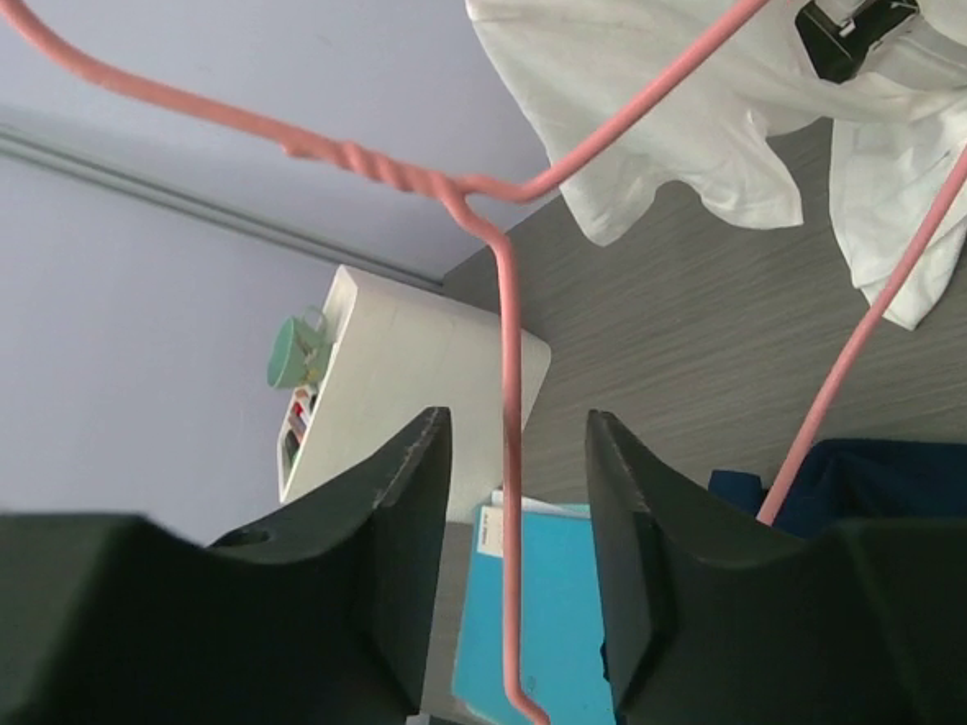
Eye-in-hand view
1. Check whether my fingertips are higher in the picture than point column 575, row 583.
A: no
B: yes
B
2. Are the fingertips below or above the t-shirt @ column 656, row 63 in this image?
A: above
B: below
B
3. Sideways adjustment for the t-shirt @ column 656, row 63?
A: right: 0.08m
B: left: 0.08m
A
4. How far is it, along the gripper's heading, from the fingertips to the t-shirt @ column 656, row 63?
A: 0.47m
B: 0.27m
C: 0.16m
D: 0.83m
B
